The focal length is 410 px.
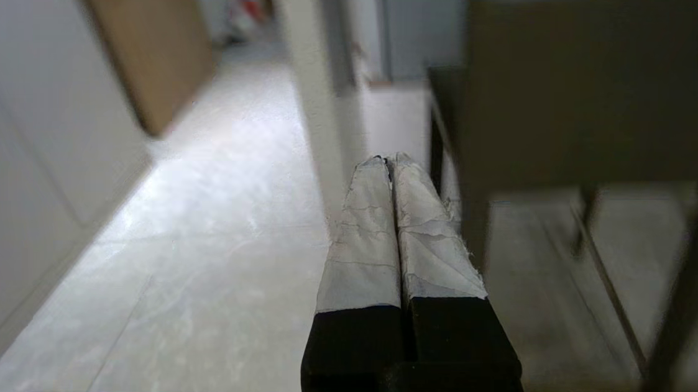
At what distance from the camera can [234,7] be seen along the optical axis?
388.6 cm

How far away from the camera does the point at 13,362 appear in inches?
43.39

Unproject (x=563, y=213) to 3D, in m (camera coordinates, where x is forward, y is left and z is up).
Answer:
(1.278, -0.681, -0.055)

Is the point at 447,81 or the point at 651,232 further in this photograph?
the point at 651,232

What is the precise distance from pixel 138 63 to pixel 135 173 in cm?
62.3

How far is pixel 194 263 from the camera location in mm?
1317

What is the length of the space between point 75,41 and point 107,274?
87.6 centimetres

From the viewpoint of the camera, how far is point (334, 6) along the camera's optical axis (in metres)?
0.478

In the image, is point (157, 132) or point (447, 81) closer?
point (447, 81)

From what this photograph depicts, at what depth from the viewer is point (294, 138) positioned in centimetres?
193.3

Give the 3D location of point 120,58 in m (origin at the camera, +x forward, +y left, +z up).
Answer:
(1.901, 1.080, 0.649)

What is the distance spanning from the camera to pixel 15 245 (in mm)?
1196

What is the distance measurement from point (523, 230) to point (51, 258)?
1506 millimetres

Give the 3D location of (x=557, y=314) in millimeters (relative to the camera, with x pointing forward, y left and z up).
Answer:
(993, -515, -293)

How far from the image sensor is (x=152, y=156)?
197.4 centimetres

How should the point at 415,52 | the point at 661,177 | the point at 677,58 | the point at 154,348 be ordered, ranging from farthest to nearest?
the point at 415,52, the point at 154,348, the point at 661,177, the point at 677,58

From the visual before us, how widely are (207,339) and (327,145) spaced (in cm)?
78.5

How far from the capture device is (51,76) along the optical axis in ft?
4.503

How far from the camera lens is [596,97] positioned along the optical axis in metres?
0.427

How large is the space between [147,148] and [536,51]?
1849 millimetres

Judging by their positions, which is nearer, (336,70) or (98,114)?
(336,70)

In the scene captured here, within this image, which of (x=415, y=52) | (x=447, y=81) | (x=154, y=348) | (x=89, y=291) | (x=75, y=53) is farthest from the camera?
(x=415, y=52)

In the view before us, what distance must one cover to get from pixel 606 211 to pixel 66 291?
5.657 ft
